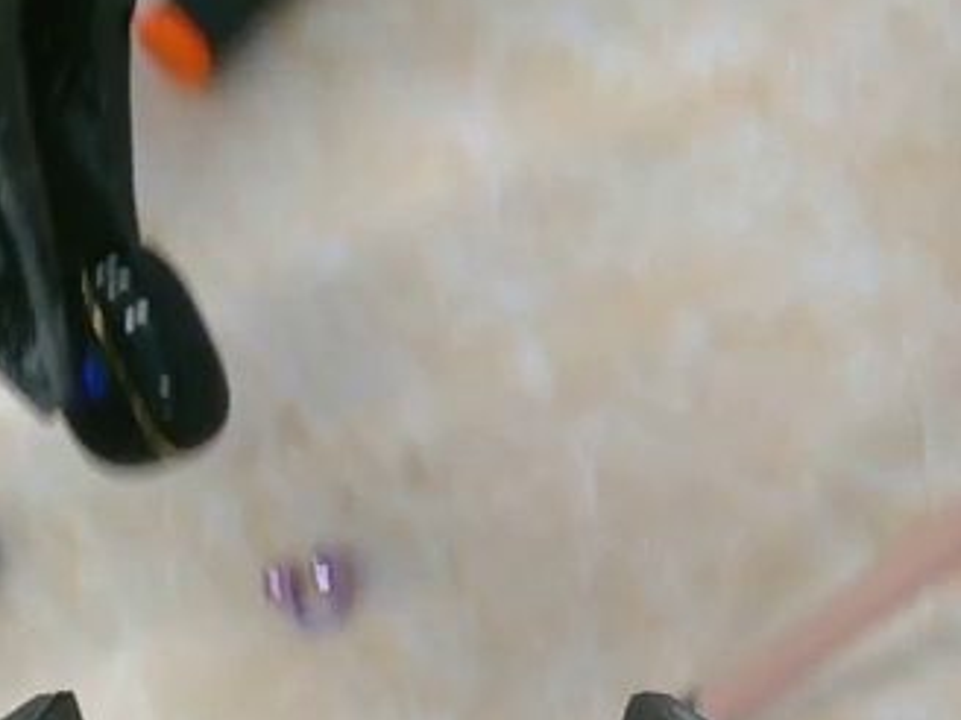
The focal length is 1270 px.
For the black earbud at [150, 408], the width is 3 cm.
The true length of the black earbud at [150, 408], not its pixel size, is 5 cm.
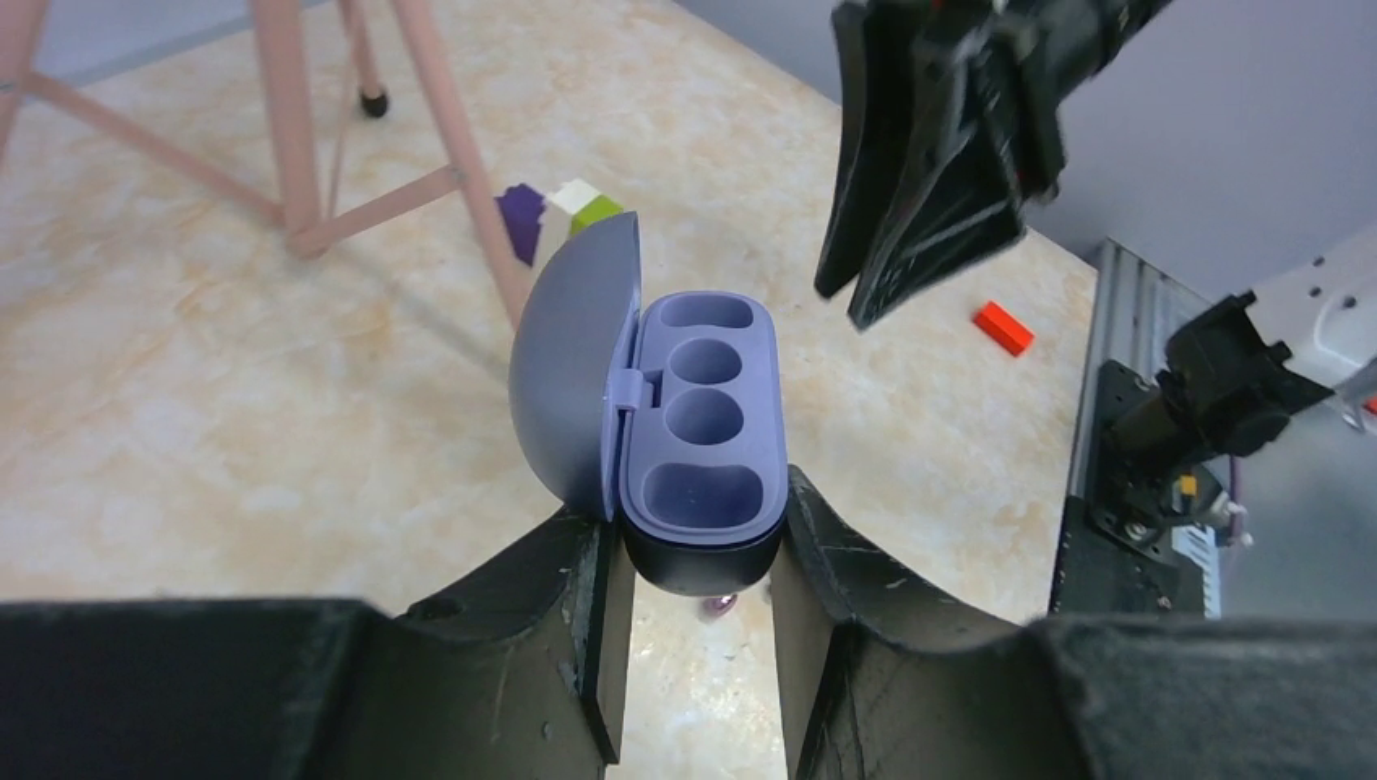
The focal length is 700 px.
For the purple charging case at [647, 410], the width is 5 cm.
